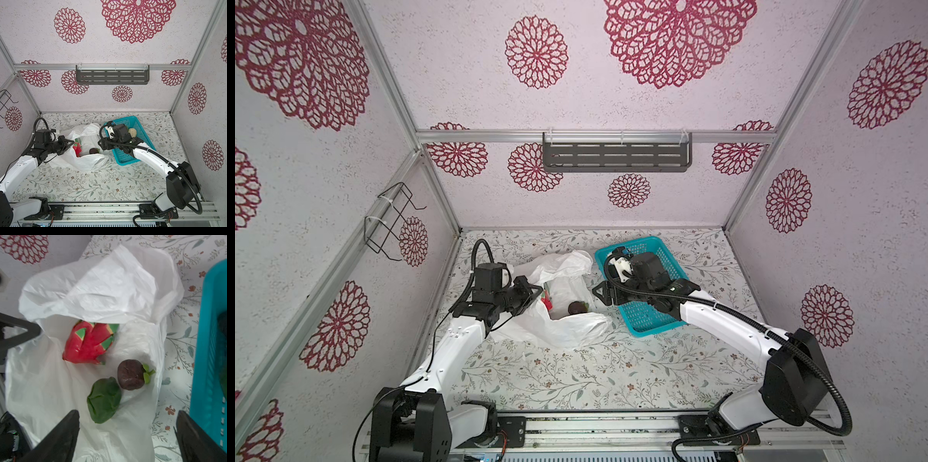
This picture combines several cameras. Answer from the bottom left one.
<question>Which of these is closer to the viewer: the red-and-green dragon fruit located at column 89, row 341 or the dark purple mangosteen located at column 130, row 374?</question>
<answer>The dark purple mangosteen, I think.</answer>
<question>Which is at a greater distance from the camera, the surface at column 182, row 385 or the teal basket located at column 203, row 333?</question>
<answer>The surface at column 182, row 385 is the farther one.</answer>
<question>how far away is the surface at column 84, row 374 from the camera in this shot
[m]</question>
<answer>I'd say 0.328 m.</answer>
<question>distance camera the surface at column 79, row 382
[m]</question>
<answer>Maybe 0.315 m.</answer>
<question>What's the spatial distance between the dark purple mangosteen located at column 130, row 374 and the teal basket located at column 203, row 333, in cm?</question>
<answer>~13.7 cm</answer>
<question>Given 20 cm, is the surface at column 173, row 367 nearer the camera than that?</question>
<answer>No</answer>
